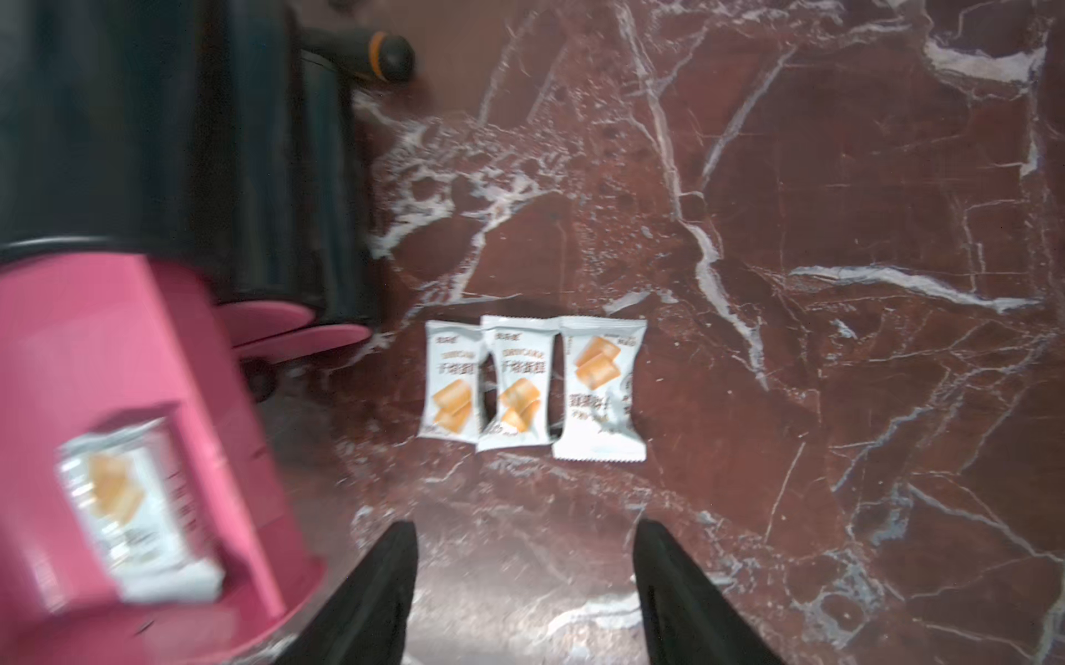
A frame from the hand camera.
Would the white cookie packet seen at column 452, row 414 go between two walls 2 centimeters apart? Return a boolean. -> False
